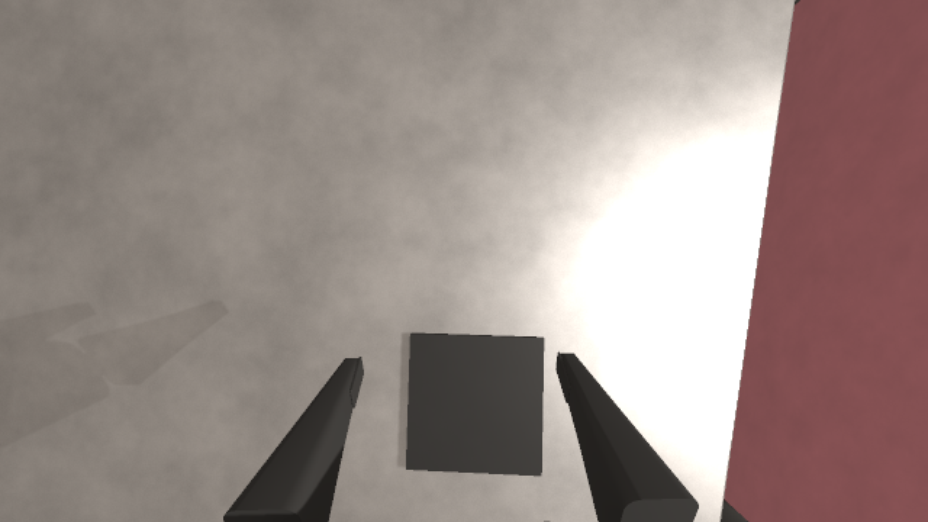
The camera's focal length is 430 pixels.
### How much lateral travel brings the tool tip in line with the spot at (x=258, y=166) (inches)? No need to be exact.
left 6 in

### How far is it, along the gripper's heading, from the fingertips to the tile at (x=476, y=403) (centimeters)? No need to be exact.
about 12 cm

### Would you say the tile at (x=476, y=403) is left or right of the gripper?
right

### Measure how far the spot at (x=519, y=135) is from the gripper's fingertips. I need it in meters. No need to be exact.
about 0.23 m

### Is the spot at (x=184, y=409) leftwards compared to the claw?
yes

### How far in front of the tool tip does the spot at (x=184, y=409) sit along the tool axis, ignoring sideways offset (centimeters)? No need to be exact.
about 13 cm

